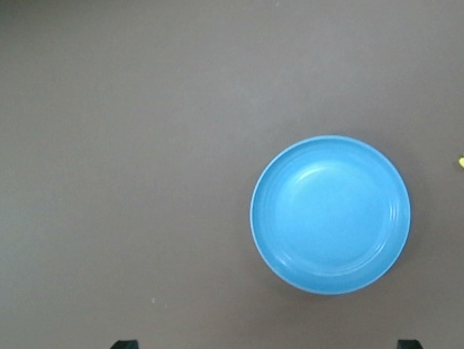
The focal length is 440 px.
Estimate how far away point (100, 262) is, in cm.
57.5
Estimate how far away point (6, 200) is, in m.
0.572
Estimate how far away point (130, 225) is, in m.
0.570
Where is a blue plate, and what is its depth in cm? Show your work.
Pixel: (329, 203)
Edges: (251, 215), (410, 215)
Span in pixels = 410 - 251 = 159 px
Actual span ≈ 19.6 cm
Distance from the camera = focal length * actual span / span in pixels = 440 * 19.6 / 159 = 54.2 cm
